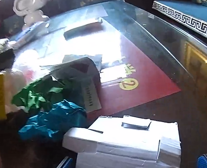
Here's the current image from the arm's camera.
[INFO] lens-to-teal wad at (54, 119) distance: 4.9 in
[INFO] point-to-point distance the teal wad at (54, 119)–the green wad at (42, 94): 2.1 in
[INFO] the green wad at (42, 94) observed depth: 6.5 in
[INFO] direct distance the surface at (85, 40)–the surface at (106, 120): 11.2 in
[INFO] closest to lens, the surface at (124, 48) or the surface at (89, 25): the surface at (124, 48)
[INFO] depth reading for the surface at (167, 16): 42.8 in
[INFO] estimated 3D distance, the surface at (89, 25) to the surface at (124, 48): 8.5 in
